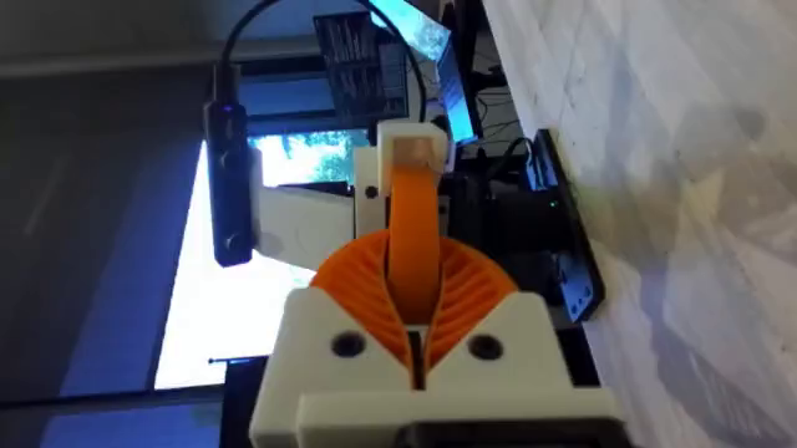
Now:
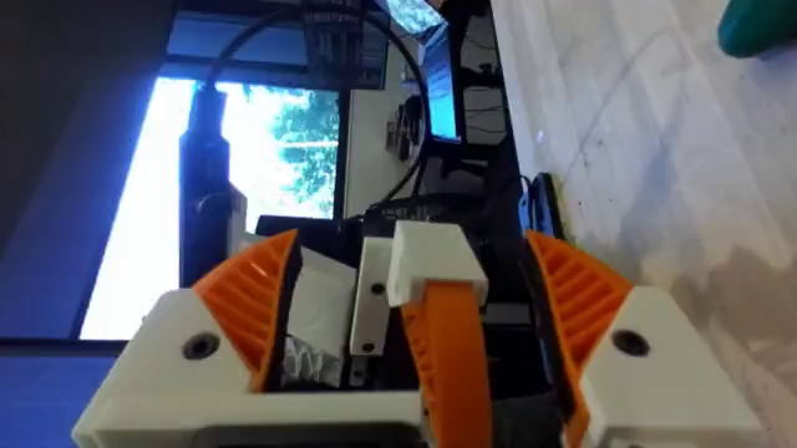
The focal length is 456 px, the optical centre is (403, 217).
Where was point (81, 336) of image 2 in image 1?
[156, 386]
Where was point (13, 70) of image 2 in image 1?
[80, 153]
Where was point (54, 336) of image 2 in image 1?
[133, 389]
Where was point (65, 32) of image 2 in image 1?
[121, 114]
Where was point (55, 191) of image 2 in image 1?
[122, 255]
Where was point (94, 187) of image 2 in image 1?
[155, 247]
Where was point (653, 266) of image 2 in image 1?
[635, 170]
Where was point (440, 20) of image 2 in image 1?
[445, 32]
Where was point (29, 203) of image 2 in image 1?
[101, 269]
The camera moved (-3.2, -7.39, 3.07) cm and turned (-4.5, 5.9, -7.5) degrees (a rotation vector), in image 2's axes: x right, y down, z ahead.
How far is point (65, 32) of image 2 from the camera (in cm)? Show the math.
Same point in image 1: (121, 114)
Lens distortion: small
Without the rotation = (121, 114) rotated by (4.5, -5.9, 7.5) degrees = (63, 23)
Parallax in y = 23 - 32 = -9 px, too small to triangulate
Estimated depth ~ 289.7 cm
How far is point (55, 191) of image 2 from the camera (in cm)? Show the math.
Same point in image 1: (122, 255)
Lens distortion: small
Without the rotation = (122, 255) rotated by (4.5, -5.9, 7.5) degrees = (52, 178)
Parallax in y = 178 - 191 = -13 px
Pixels from centre = 178 - 217 = -39 px
Depth = (focal length * move down - pixels from centre * move ahead) / parallax = (456 * (-7.39) - (-39) * 3.07) / (-13) = (-3369.84 - (-119.73)) / (-13) = -3250.11 / (-13) = 250.0 cm
